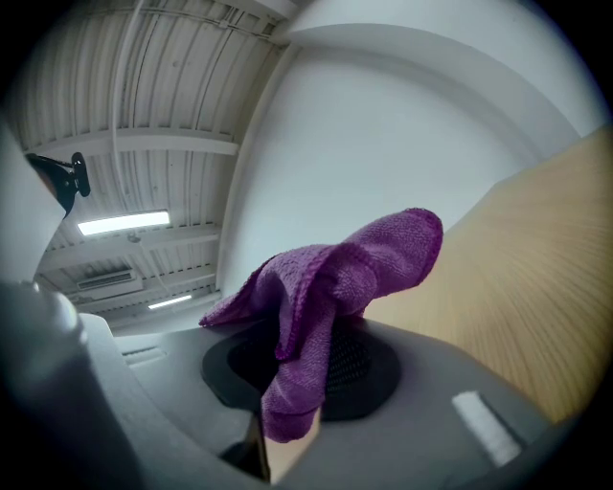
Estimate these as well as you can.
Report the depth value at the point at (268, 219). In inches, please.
54.3 in.
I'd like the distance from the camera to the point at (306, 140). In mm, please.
896 mm.
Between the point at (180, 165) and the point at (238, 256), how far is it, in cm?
148.9 cm.
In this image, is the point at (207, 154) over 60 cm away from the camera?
Yep.
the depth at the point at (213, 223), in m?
2.404 m.
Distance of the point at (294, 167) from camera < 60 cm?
Nope.
